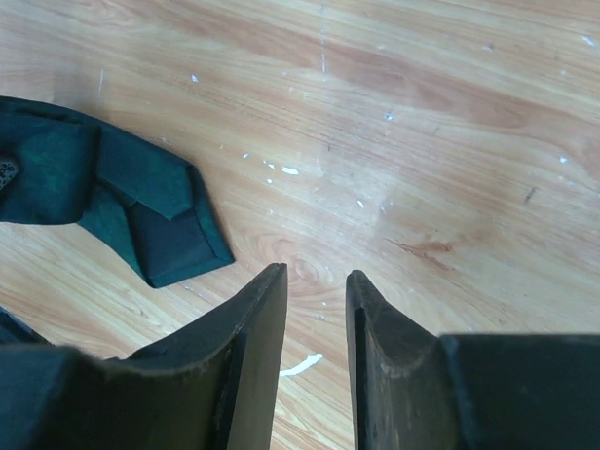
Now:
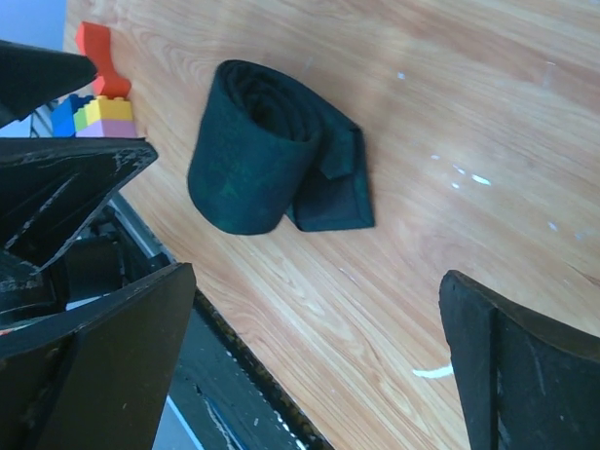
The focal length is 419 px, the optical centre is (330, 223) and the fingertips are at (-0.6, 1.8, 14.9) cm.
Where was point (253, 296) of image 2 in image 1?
[109, 336]
